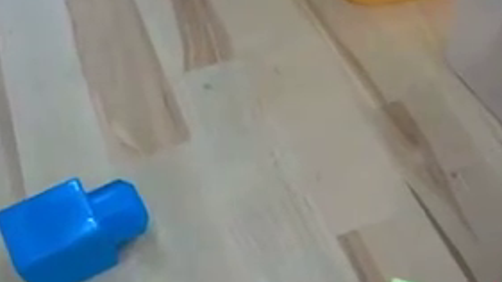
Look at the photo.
**Question:** Find the true width of the blue block at (68, 227). Round it.
**Answer:** About 6 cm

**Question:** How far away does the blue block at (68, 227) sit from the point where this was shot? Round it.
**Answer:** About 24 cm

